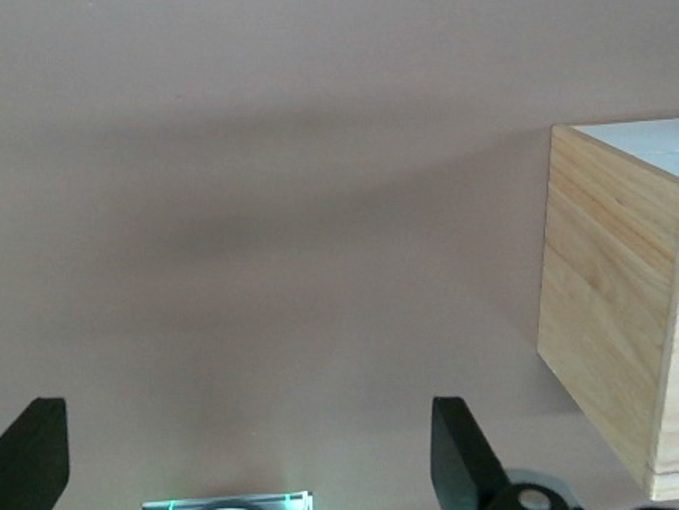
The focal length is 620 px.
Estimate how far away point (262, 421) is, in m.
0.68
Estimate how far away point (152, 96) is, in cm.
56.1
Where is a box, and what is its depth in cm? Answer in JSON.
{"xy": [670, 289], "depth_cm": 43.5}
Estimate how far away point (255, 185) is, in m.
0.59
